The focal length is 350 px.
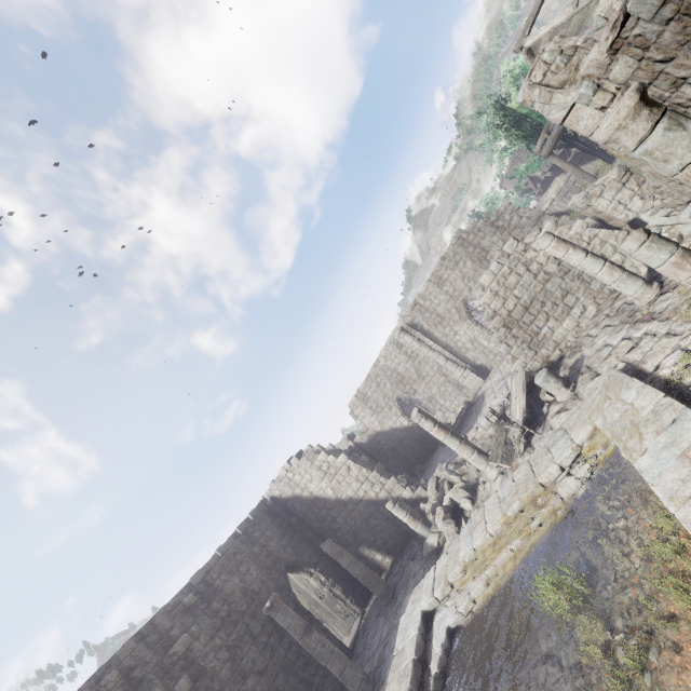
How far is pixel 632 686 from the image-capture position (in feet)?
14.2

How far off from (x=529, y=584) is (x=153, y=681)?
443 inches

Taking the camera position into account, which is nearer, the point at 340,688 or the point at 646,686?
the point at 646,686

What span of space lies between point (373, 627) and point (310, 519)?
556 centimetres

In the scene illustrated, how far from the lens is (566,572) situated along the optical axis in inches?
248

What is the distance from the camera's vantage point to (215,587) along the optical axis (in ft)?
44.2

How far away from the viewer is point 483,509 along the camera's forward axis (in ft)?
32.9

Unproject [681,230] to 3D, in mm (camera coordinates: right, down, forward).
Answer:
(9248, -3162, 9500)

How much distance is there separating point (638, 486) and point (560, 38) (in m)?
9.57

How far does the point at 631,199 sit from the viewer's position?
11.5m

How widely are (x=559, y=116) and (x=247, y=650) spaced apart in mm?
18479

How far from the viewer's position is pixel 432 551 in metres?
12.1

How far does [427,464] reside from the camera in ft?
76.3

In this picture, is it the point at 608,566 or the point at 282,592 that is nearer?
the point at 608,566

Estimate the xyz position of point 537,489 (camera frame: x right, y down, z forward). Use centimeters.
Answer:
(467, 351, 841)

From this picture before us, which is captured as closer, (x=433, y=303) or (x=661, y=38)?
(x=661, y=38)

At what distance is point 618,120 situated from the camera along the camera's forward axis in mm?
3777

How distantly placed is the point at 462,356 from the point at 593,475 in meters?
16.2

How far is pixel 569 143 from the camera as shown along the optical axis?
2717 centimetres

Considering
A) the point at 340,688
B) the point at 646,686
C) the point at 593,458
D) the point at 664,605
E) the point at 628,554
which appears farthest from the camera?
the point at 340,688

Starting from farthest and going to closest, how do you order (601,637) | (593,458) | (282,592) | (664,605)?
(282,592) → (593,458) → (601,637) → (664,605)

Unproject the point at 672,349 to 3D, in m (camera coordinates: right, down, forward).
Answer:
(6.96, 0.08, 7.36)

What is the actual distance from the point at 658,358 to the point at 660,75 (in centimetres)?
546
